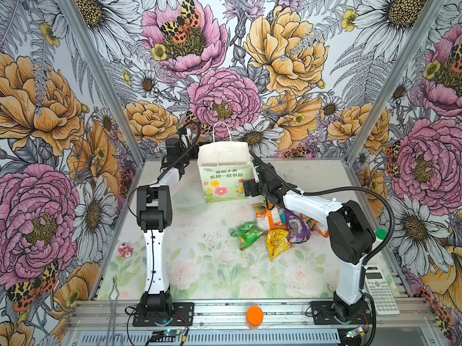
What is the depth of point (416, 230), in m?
0.827
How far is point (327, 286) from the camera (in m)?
0.817
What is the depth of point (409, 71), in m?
0.850
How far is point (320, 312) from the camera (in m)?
0.752
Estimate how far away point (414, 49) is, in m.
0.812
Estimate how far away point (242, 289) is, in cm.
81.5
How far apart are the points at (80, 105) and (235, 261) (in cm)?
82.2
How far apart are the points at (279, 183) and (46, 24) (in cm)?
86.5
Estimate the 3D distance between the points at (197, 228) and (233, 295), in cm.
31.7
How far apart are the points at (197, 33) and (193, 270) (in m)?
0.893
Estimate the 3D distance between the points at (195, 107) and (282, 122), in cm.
42.9
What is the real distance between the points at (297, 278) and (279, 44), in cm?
89.8
